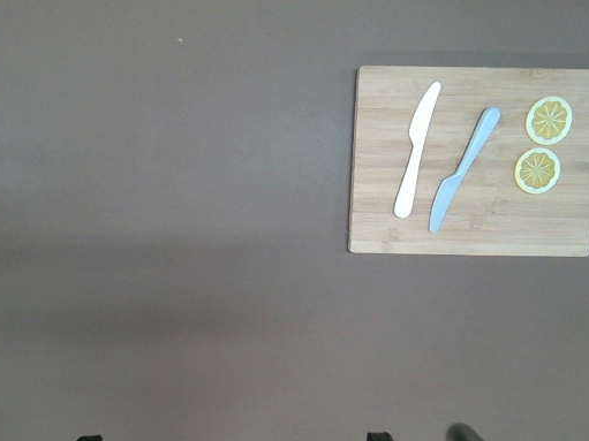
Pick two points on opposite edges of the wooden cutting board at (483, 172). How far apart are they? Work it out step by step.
Physical span ≈ 23.8 cm
Endpoints: (482, 255), (486, 68)
Span in pixels = √((486 - 482)² + (255 - 68)²) = 187 px
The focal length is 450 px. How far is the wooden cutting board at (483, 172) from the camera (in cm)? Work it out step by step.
Distance from the camera = focal length · physical span / span in pixels = 450 · 23.8 / 187 = 57.3 cm
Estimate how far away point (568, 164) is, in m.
0.579
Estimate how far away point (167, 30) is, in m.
0.563
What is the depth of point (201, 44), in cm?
56.5
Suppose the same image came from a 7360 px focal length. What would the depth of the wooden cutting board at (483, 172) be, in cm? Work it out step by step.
Distance from the camera = focal length · physical span / span in pixels = 7360 · 23.8 / 187 = 936.7 cm
